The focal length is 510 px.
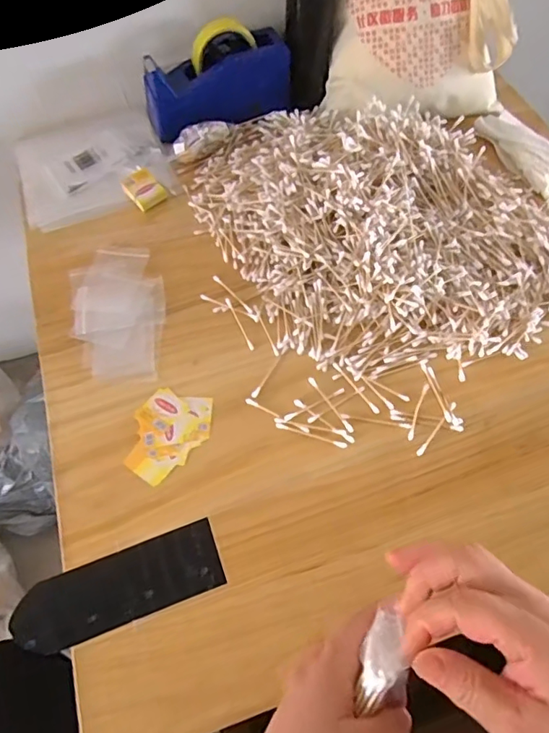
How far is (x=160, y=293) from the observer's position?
606mm

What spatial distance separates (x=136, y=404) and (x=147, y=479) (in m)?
0.084

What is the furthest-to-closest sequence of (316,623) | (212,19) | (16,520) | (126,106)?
(16,520)
(126,106)
(212,19)
(316,623)

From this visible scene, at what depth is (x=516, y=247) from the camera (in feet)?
2.047

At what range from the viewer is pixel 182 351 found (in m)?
0.572

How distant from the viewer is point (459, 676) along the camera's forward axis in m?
0.248

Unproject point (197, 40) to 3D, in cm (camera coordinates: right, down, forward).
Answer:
(-10.3, -43.6, 68.1)

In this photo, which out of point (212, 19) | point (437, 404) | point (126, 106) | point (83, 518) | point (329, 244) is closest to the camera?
point (83, 518)

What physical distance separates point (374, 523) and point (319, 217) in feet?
1.172

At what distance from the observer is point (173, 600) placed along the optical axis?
0.444 metres

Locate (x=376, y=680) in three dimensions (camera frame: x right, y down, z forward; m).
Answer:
(0.053, 0.162, 0.263)

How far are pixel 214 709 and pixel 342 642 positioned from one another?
18.0 cm

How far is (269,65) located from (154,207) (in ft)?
0.838

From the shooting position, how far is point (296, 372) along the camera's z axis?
1.823 ft

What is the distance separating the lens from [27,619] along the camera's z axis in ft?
1.417

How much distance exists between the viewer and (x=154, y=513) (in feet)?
1.583

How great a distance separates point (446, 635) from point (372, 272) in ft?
1.303

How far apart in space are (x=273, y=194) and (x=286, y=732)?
540 mm

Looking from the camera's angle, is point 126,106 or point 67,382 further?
point 126,106

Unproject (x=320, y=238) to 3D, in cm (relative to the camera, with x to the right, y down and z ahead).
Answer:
(5.5, -15.4, 61.4)

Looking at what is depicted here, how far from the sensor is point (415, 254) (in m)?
0.598

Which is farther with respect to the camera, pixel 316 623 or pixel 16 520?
pixel 16 520
